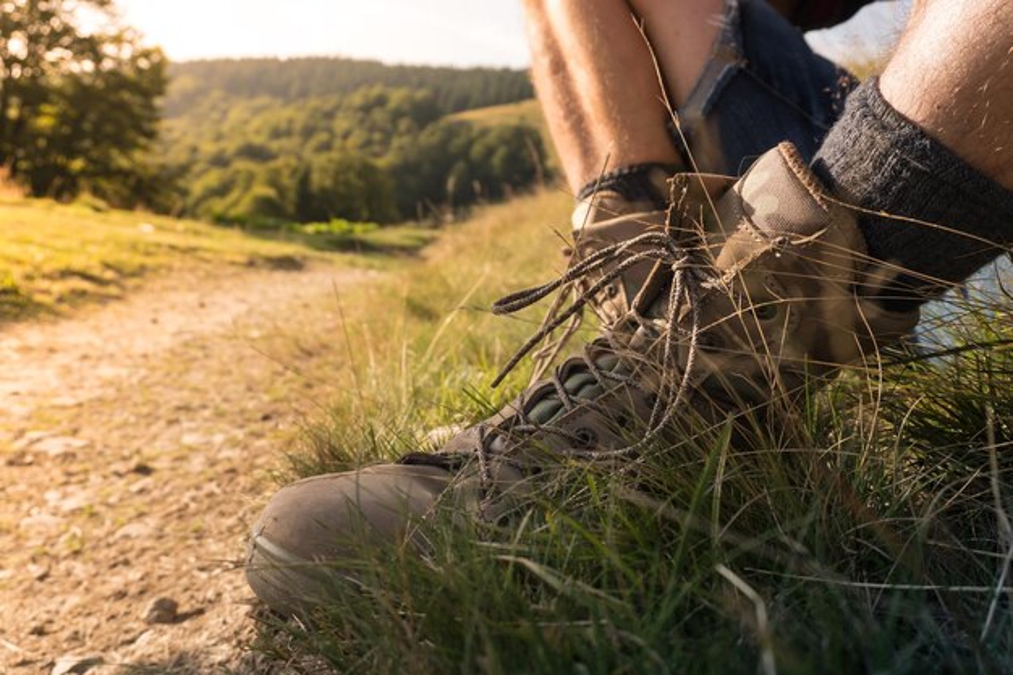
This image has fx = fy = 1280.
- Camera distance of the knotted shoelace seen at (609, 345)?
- 57.0 cm
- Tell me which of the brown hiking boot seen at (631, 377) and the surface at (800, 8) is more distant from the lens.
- the surface at (800, 8)
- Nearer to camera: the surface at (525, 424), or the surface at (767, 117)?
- the surface at (525, 424)
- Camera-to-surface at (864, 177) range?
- 50.4 cm
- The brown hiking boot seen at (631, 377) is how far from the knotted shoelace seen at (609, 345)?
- 3.6 cm
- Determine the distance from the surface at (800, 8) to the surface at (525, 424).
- 39.8 cm
